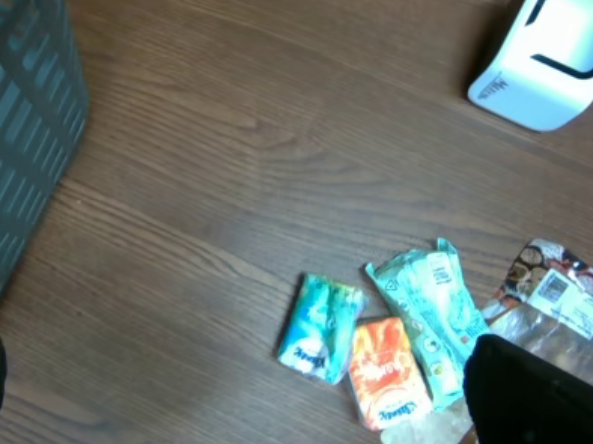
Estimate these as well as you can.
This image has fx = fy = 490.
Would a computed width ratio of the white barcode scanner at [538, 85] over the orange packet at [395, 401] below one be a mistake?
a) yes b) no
a
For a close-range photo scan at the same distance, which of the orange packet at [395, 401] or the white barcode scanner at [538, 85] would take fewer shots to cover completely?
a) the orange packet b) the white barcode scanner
a
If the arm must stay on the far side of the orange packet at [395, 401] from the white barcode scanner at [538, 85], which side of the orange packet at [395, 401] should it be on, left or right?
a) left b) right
a
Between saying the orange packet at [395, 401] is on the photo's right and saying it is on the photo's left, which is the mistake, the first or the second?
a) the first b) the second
b
